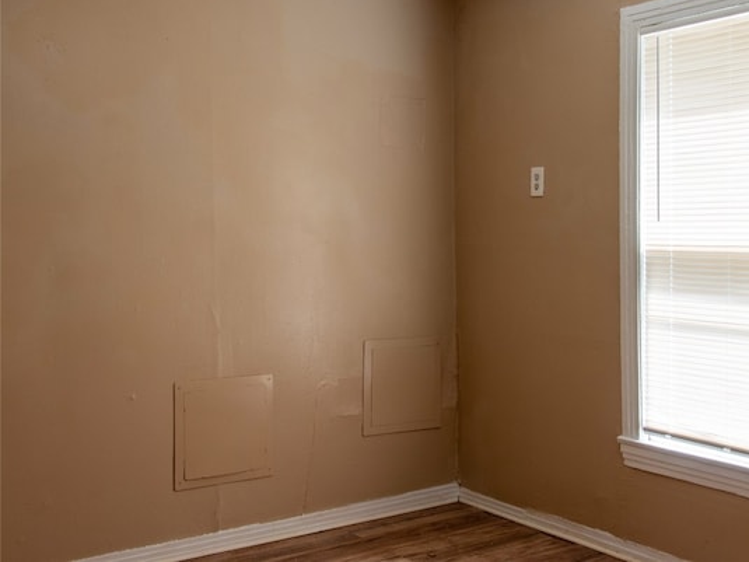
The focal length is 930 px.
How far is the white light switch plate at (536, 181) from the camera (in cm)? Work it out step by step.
Edges: (537, 166), (537, 197)
True size ~ 13.2 cm
Apparent size = 197 - 166 = 31 px
Depth = focal length * true size / apparent size = 930 * 13.2 / 31 = 396.0 cm
